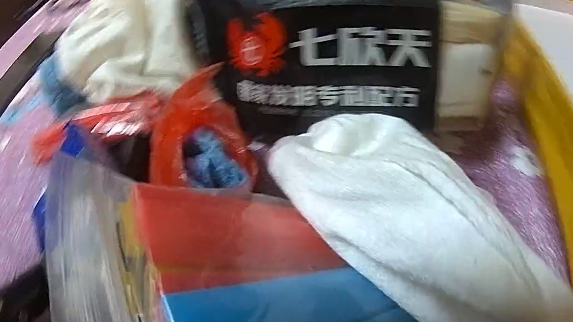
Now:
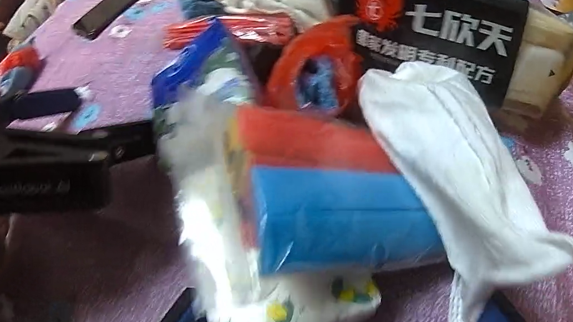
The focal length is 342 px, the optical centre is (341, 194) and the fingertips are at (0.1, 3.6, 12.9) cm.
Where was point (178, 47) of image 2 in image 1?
[50, 163]
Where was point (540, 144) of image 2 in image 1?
[481, 160]
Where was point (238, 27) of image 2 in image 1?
[101, 124]
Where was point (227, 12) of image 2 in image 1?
[89, 103]
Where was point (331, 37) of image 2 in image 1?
[196, 102]
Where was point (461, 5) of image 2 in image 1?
[357, 17]
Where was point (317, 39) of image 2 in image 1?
[182, 111]
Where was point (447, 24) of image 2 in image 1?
[346, 46]
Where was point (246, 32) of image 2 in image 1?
[110, 128]
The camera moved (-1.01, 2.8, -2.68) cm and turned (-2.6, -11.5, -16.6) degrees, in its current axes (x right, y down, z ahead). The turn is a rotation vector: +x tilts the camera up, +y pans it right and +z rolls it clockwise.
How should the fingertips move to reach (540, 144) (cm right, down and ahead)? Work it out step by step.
Match in image 1: (481, 160)
Lens distortion: too large to triangulate
Estimated depth ~ 15.5 cm
Right of the camera ~ 10.4 cm
Down from the camera ~ -2.6 cm
Offset = (right, down, depth) - fingertips = (10.4, -2.6, 15.5) - (0.1, 3.6, 12.9) = (10.3, -6.2, 2.6) cm
If I closed now, would that point be between the fingertips? no
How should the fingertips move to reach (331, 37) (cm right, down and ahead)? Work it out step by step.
Match in image 1: (196, 102)
Lens distortion: too large to triangulate
Estimated depth ~ 14.2 cm
Right of the camera ~ -0.4 cm
Down from the camera ~ -7.1 cm
Offset = (right, down, depth) - fingertips = (-0.4, -7.1, 14.2) - (0.1, 3.6, 12.9) = (-0.5, -10.7, 1.3) cm
If I closed now, would that point be between the fingertips? no
